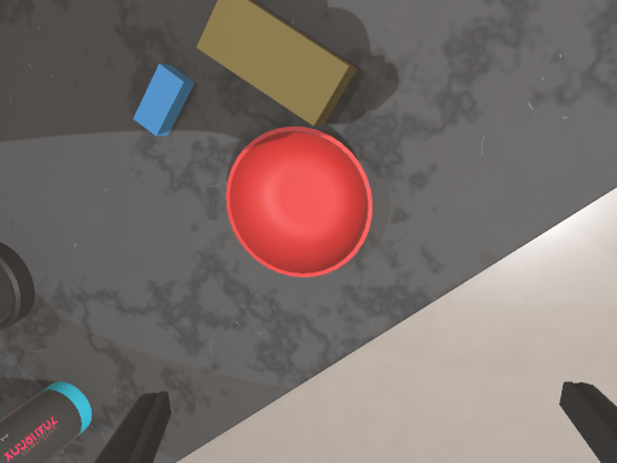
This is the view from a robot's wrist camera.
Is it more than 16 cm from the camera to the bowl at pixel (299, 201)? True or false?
true

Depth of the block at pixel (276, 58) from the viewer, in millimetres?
about 327 mm

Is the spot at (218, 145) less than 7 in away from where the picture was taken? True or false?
false

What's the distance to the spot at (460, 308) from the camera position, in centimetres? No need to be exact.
about 105 cm

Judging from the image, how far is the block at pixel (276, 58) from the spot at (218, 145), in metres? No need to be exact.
about 0.09 m

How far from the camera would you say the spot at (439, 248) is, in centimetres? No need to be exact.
about 36 cm

